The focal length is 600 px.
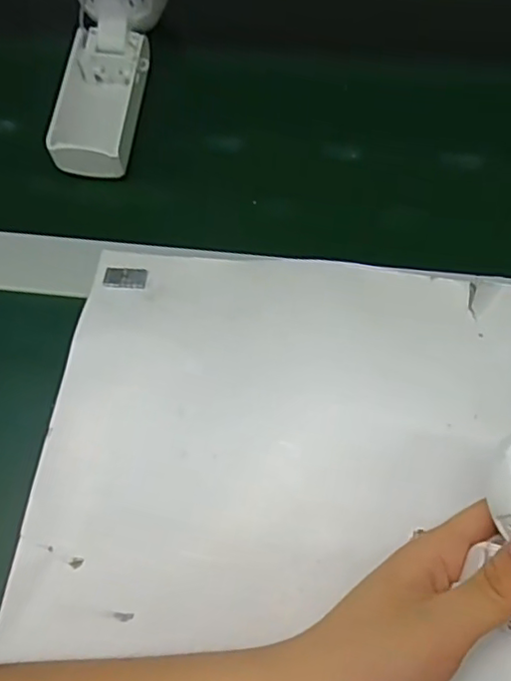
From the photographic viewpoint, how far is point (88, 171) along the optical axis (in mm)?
415

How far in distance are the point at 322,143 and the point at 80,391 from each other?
0.223 m

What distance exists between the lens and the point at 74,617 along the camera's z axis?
29.5 cm

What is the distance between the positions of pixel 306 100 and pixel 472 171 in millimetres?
135

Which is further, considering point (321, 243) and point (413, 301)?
point (321, 243)

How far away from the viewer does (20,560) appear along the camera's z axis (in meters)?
0.309

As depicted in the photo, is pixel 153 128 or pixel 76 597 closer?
pixel 76 597

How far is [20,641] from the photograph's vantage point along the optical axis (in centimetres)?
29.2

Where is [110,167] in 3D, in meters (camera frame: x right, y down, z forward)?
(-0.090, -0.106, 0.408)

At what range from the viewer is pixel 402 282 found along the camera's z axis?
34.4 cm

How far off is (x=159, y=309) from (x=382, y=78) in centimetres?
27.2

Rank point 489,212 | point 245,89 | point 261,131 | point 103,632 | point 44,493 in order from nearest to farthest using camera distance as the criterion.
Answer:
1. point 103,632
2. point 44,493
3. point 489,212
4. point 261,131
5. point 245,89

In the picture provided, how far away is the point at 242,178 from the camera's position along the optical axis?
405 millimetres

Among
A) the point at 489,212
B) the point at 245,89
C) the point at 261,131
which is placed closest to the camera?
the point at 489,212

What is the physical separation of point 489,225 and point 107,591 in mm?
310

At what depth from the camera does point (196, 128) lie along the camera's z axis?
426 millimetres

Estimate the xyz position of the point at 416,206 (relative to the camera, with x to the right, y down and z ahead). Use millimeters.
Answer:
(103, -84, 392)

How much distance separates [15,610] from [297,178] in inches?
11.77

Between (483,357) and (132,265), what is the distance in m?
0.210

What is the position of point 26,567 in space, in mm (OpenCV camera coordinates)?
(-117, 117, 308)

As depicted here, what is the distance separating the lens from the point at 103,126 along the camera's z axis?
415 millimetres

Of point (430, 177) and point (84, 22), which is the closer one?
point (430, 177)

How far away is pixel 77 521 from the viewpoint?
31.7 cm
